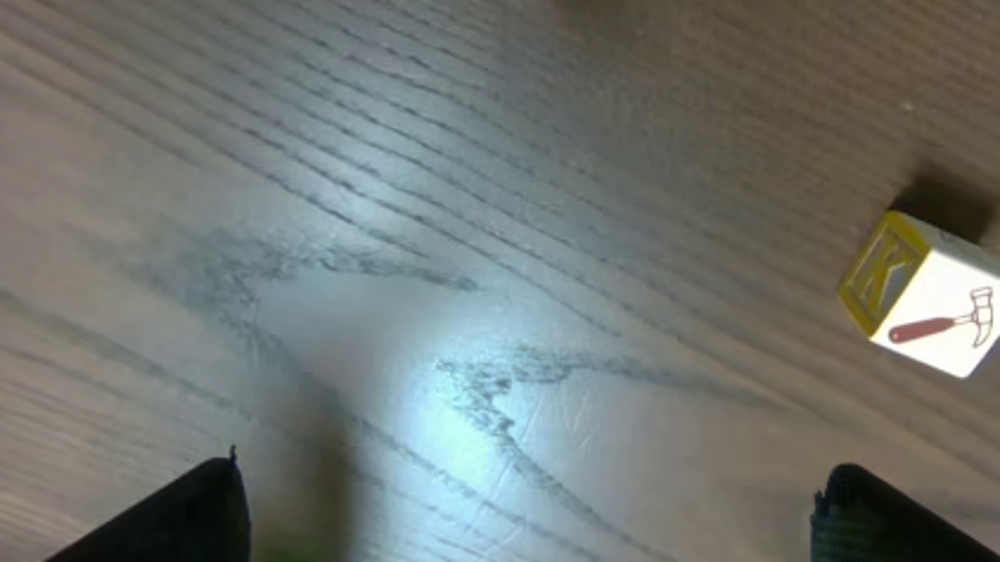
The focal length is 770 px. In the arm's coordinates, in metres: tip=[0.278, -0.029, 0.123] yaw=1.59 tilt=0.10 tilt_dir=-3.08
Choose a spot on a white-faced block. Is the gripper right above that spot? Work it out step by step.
White-faced block: at (934, 297)
Going straight down, the gripper lands at: (532, 184)
Error right in the picture ≈ 0.105 m
Error up in the picture ≈ -0.019 m
Picture right, in the arm's axes = (cos(yaw), sin(yaw)) = (cos(1.59), sin(1.59)) = (-0.019, 1.000)
Picture up, in the arm's axes = (-sin(yaw), cos(yaw)) = (-1.000, -0.019)
Move = error right × picture right + error up × picture up = 0.105 × (-0.019, 1.000) + (-0.019) × (-1.000, -0.019) = (0.017, 0.105) m
New position = tip + move = (0.278, -0.029) + (0.017, 0.105) = (0.295, 0.076) m
Distance to move = √(0.017² + 0.105²) = 0.106 m
Lined up (within 0.02 m)? 0.106 ≥ 0.02, so no
